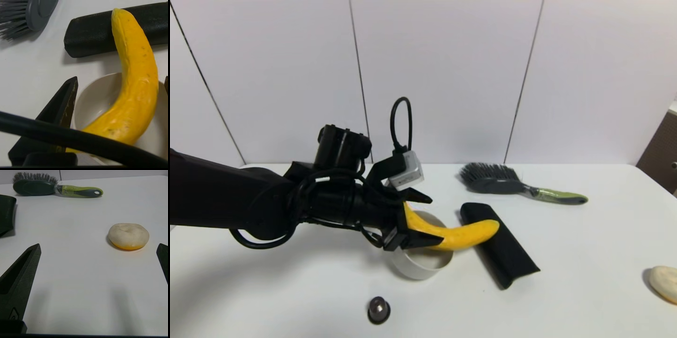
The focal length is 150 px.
Q1. Judging by depth only, is the banana near 137,93 nearer to the viewer than point 111,12?
A1. Yes.

Q2. Is point 43,41 more distant from the camera than 70 centimetres?
A2. No.

Q3. Tell me how far into the scene point 5,63 sits, measured from the camera. Answer in centimeters.
A3. 31.6

Q4. Check whether point 88,98 lies at a greater depth than point 17,108.
A4. No.

Q5. Find the depth of point 0,59. Answer in centimeters.
A5. 32.4

Q6. the depth at point 109,78 in centimeters?
A6. 18.6

